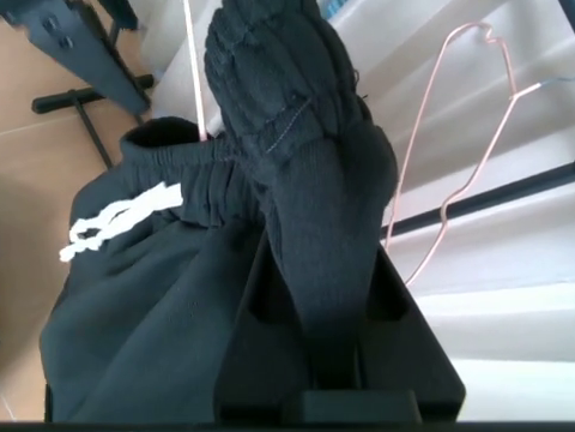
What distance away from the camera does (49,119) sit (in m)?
1.173

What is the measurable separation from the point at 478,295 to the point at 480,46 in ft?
1.553

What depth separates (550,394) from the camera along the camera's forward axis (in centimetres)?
72.3

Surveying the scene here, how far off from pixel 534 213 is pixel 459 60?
286 millimetres

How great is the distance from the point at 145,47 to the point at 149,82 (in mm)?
127

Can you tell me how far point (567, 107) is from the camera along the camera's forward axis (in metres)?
0.538

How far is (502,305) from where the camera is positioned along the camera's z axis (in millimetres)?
749

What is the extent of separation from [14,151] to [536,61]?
1.274 m

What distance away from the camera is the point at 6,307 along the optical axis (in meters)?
1.010

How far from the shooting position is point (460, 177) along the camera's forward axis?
27.44 inches

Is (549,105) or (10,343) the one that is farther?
(10,343)

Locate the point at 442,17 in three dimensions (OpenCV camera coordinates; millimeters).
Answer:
(245, -314, 610)

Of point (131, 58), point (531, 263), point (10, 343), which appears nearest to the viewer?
point (531, 263)

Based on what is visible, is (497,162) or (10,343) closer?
(497,162)

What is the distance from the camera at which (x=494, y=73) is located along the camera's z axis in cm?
59.1

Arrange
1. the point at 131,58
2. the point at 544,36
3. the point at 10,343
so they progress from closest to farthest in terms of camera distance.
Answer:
the point at 544,36
the point at 10,343
the point at 131,58

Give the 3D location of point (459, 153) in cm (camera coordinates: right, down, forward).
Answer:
(30.6, -11.2, 69.0)

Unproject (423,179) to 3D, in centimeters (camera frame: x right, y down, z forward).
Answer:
(26.8, -7.2, 76.8)

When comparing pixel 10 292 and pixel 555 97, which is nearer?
pixel 555 97

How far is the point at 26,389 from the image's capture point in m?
0.997

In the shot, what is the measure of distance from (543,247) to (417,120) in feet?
0.997

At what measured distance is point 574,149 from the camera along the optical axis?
54.7 cm

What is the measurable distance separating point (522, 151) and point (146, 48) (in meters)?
1.163
